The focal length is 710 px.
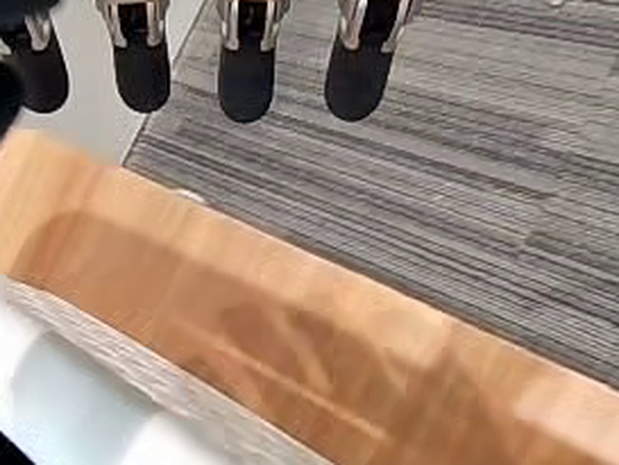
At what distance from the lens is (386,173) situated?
0.723 m

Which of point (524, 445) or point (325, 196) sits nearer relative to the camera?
point (524, 445)

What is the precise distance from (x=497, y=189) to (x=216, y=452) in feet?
1.944

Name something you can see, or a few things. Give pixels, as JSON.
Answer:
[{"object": "platform", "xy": [406, 400]}]

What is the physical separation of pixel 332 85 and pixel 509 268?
0.508 meters

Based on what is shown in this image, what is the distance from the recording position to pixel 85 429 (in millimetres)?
121

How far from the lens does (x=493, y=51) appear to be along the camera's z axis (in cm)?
71.5

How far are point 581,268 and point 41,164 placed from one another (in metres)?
0.463

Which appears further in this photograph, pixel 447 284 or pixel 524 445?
pixel 447 284

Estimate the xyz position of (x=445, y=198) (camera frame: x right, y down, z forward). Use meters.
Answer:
(0.121, -0.030, 0.691)

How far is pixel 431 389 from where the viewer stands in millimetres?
191

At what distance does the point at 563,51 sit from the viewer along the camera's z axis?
68.9 cm

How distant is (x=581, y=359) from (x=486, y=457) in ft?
1.516

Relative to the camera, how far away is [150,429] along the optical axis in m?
0.116

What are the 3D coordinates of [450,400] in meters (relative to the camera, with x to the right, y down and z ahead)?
(0.035, 0.043, 0.188)

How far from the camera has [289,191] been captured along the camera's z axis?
0.766m

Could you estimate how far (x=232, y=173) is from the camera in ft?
2.625
